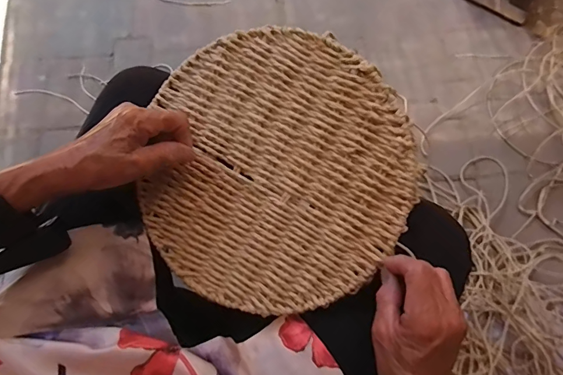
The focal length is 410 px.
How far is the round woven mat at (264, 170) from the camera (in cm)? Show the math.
Endpoints: (277, 26), (277, 317)
True size ≈ 29.3 cm
Size in the image = 317 - 26 = 291 px
Distance from the camera = focal length × true size / size in the image = 410 × 29.3 / 291 = 41.3 cm
